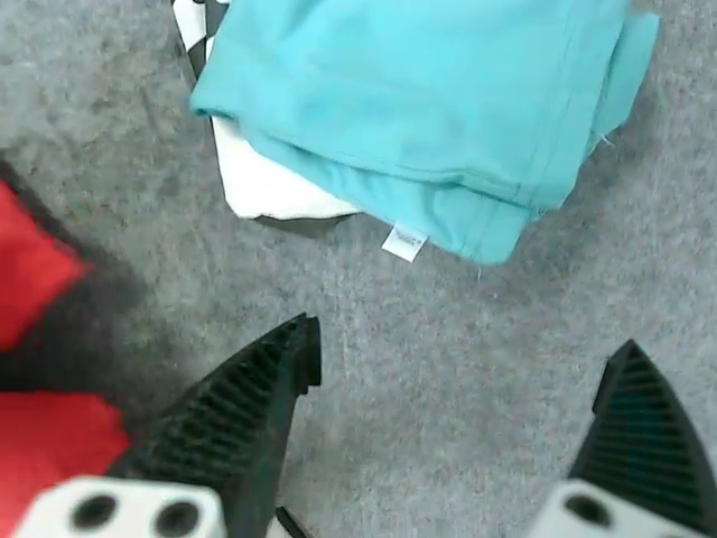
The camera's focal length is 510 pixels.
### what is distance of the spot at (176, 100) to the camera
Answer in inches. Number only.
10.2

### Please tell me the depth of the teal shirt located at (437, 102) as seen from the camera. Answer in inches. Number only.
8.2

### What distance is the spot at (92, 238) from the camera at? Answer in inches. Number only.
10.4

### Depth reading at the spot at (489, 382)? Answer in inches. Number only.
11.2

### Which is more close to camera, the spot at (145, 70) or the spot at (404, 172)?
spot at (404, 172)

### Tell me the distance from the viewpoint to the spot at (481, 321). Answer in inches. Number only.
11.1

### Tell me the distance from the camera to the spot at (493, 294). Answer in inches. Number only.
11.0

